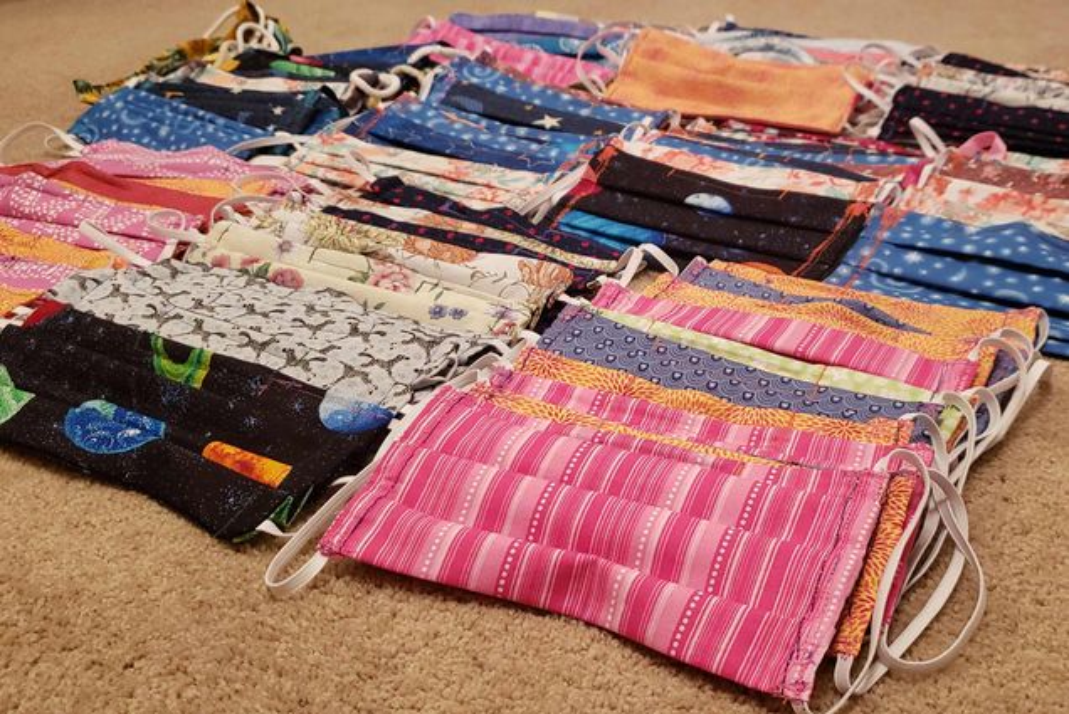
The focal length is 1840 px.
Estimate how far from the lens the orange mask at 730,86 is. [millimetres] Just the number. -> 1434
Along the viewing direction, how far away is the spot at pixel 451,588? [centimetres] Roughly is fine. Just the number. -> 90
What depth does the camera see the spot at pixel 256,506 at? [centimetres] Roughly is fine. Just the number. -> 94
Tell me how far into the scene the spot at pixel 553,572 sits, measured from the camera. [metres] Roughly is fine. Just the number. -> 0.88
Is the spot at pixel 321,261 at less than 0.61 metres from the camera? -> No
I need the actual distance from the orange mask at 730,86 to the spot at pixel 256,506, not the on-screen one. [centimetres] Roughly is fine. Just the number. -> 64
